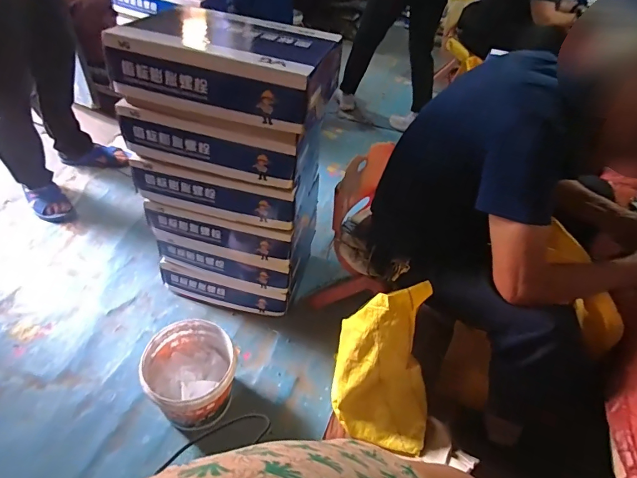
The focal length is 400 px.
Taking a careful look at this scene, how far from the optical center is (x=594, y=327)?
82.1 centimetres

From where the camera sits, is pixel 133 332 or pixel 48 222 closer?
pixel 133 332

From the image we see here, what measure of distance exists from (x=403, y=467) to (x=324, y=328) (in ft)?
3.130

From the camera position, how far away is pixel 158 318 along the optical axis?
3.900 ft

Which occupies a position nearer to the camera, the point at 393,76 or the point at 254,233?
the point at 254,233

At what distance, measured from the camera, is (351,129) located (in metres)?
2.213

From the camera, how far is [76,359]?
1.087 meters

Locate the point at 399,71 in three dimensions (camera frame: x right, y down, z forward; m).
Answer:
(0.528, -1.086, 2.583)

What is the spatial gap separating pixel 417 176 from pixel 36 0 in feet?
4.067

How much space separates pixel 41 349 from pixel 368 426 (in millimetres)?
905

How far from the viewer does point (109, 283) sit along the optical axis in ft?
4.214

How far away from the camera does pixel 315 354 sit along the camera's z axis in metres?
1.162

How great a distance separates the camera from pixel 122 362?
109.8 cm

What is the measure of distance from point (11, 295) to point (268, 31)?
1.087 m

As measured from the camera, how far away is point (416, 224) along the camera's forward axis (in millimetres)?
900

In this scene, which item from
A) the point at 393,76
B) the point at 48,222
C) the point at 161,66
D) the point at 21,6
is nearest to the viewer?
the point at 161,66

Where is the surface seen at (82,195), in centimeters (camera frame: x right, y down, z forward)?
(-90.8, -16.6, 153.4)

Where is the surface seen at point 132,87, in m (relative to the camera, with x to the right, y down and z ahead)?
(-0.371, -0.301, 0.792)

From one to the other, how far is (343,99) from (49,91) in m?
1.376

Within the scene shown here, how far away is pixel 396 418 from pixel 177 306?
705mm

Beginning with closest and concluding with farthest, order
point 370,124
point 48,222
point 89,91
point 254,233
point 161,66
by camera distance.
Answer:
point 161,66 → point 254,233 → point 48,222 → point 89,91 → point 370,124

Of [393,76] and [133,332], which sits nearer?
[133,332]

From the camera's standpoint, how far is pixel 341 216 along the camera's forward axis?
1.052 m
